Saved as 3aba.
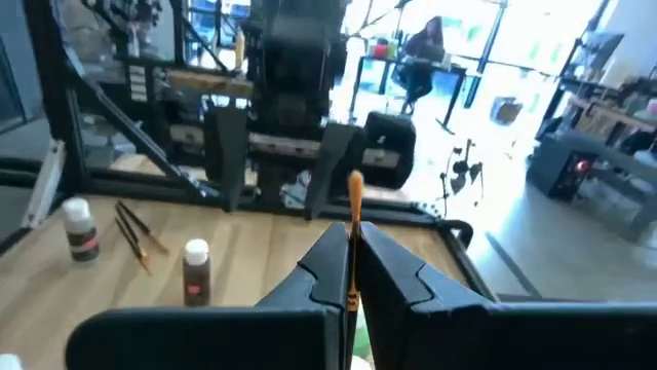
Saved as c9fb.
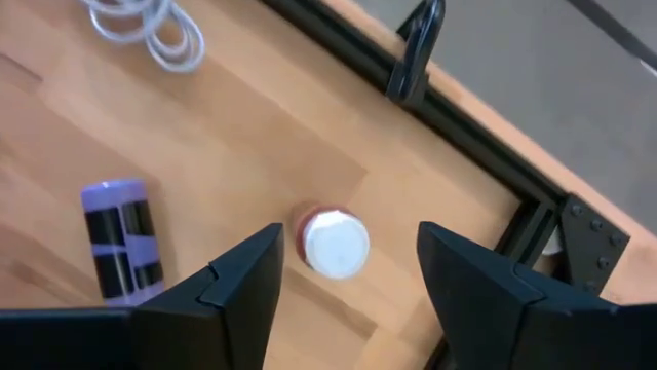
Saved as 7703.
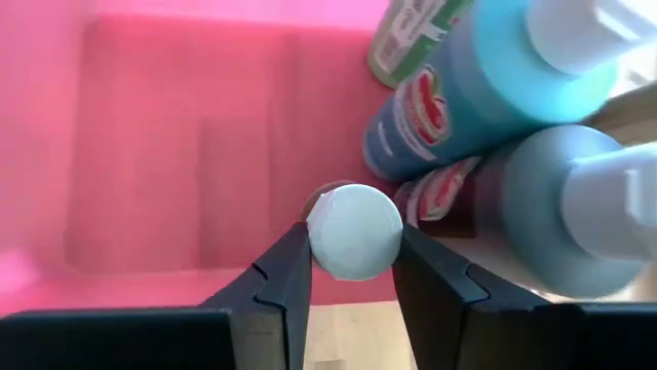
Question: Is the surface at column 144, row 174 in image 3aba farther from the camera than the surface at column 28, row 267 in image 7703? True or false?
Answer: true

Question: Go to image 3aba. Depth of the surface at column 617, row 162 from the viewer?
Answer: about 2.80 meters

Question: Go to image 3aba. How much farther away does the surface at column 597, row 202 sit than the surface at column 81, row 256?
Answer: about 2.52 meters

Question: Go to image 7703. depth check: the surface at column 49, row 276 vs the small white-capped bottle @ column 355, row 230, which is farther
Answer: the surface at column 49, row 276

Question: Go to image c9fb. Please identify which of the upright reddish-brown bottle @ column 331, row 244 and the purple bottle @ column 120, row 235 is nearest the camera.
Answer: the upright reddish-brown bottle

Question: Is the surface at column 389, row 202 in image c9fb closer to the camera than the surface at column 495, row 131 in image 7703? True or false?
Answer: false

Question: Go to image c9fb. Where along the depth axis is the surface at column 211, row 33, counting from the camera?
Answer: about 0.23 meters

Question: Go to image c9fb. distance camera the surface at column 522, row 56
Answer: about 1.00 meters

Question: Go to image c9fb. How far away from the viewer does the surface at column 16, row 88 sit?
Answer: about 0.21 meters

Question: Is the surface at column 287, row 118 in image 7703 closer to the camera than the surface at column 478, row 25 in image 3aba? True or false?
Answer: true

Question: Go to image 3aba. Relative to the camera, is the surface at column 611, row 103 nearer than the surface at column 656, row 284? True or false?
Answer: false

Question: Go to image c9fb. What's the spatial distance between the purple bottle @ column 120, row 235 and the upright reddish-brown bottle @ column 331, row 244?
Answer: about 0.13 meters

